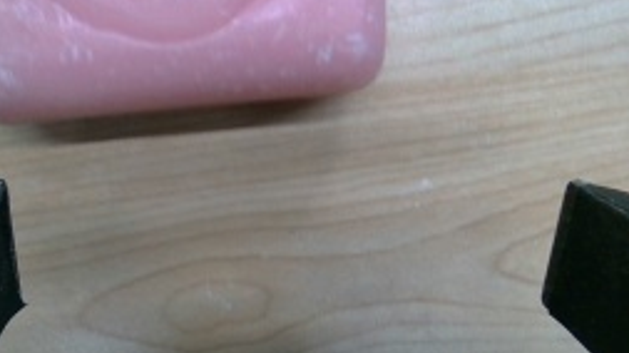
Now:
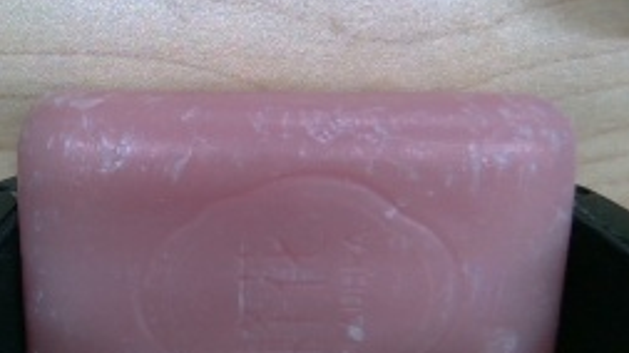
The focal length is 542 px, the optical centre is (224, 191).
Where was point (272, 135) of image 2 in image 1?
out of view
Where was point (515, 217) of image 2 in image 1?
out of view
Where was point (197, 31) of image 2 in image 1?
out of view
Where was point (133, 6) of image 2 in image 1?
out of view
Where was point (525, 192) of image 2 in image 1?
out of view
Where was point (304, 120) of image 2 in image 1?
out of view
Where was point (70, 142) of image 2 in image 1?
out of view
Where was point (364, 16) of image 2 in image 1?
out of view
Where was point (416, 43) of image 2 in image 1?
out of view
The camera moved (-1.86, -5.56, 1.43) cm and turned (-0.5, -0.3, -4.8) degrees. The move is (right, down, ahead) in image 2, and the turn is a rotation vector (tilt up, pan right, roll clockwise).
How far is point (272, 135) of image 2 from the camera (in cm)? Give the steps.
In image 1: out of view, so can't triangulate
Depth ~ 6.6 cm
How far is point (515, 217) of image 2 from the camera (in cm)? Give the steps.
In image 1: out of view, so can't triangulate
Depth ~ 6.8 cm
